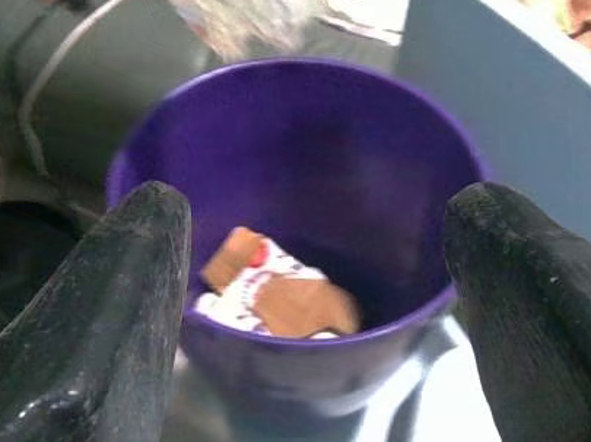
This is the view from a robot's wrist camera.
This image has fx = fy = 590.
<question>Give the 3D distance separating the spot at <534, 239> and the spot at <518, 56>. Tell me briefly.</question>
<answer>Around 17.8 inches, point to point.</answer>
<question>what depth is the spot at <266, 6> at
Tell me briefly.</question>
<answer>The depth is 14.4 inches.</answer>
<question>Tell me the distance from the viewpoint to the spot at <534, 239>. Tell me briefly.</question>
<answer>Around 3.0 inches.</answer>
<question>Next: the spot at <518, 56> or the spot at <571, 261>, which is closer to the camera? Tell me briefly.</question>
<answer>The spot at <571, 261> is closer.</answer>
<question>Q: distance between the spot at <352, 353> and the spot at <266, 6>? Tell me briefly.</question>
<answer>Around 8.8 inches, point to point.</answer>
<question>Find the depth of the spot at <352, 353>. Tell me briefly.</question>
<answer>The depth is 14.6 inches.</answer>
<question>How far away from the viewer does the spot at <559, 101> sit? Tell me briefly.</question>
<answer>Close to 17.9 inches.</answer>
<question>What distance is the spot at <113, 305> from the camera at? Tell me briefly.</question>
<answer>Its depth is about 2.6 inches.</answer>
